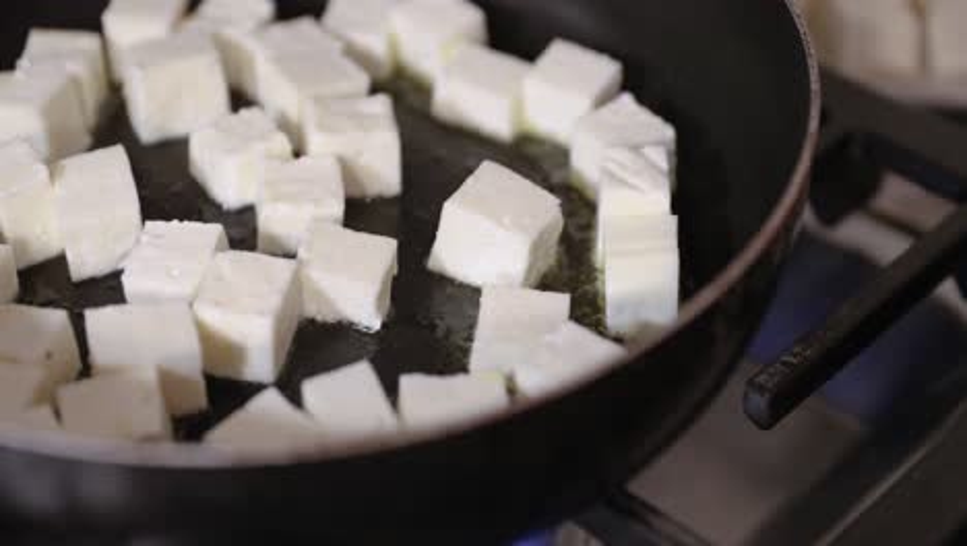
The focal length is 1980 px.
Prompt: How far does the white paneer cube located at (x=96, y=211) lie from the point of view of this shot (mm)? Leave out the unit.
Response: 400

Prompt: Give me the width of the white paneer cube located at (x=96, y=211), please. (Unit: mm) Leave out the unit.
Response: 17

